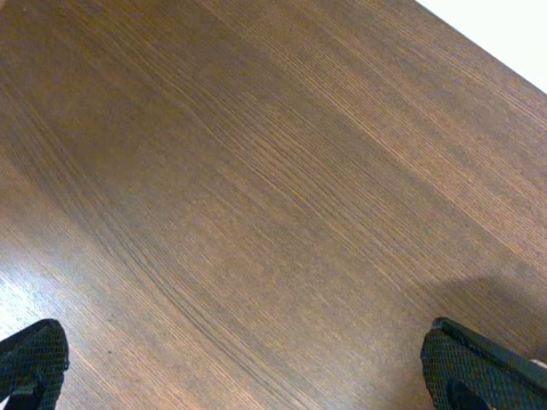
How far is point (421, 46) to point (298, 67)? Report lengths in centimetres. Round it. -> Straight line: 13 centimetres.
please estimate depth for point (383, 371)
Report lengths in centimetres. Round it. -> 37 centimetres from the camera.
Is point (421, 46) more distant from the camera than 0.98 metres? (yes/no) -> No.
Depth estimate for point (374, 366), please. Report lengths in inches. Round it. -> Approximately 15 inches.
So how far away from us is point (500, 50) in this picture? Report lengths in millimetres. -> Around 396 millimetres.
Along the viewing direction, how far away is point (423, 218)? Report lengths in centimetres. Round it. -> I'd say 38 centimetres.
